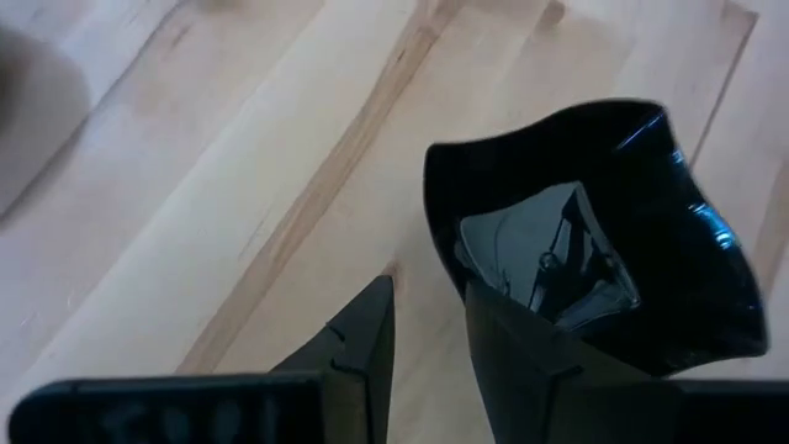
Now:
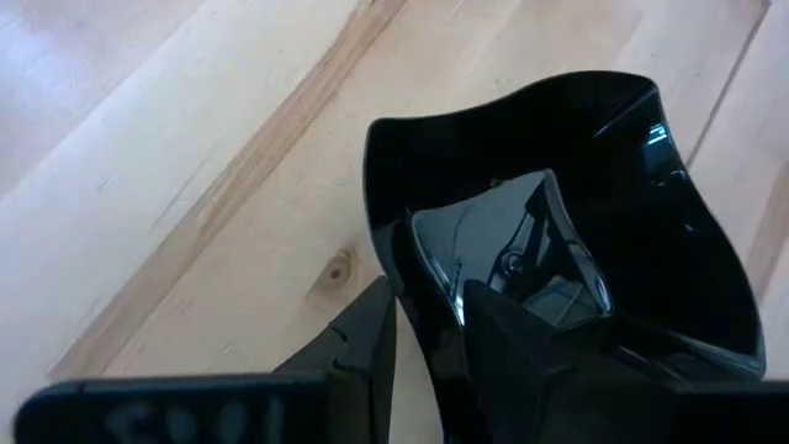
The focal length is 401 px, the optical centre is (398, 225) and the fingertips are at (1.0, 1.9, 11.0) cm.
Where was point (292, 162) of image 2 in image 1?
[342, 199]
